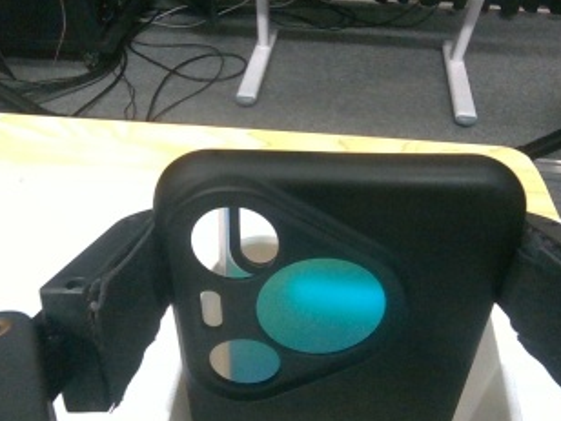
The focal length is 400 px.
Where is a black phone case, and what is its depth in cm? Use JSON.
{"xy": [343, 292], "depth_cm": 8.8}
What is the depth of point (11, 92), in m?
1.242
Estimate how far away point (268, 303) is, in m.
0.089
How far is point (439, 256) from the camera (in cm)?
8.4
